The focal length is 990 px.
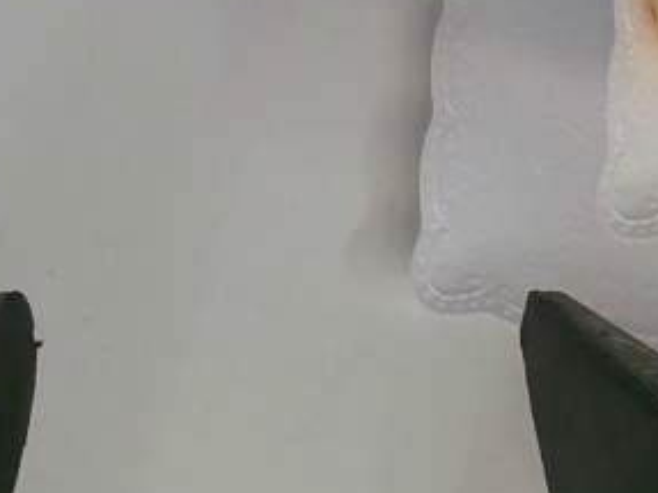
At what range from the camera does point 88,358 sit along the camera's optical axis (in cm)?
42.5

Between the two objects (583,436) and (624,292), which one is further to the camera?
(624,292)

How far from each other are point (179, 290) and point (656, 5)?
229mm

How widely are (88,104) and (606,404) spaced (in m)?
0.367

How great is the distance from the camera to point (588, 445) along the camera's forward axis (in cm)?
12.0

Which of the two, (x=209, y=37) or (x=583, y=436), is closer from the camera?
(x=583, y=436)

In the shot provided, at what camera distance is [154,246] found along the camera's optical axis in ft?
1.443

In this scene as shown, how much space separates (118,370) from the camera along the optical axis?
427 mm

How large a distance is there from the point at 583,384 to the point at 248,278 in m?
0.333

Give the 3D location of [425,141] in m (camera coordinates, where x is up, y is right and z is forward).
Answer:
(0.051, 0.045, 0.471)

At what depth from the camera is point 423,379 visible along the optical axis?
0.463 metres

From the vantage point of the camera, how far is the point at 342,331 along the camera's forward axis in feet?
1.497

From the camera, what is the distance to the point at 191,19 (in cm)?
46.1

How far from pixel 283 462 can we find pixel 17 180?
0.562ft

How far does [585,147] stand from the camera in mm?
500

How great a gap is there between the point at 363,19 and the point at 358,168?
3.00 inches

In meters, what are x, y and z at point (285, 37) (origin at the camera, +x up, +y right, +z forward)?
(0.101, -0.021, 0.472)

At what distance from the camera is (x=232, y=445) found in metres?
0.435

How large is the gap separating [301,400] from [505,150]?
15.7 cm

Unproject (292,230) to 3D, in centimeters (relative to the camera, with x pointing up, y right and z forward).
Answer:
(0.8, -1.8, 45.7)
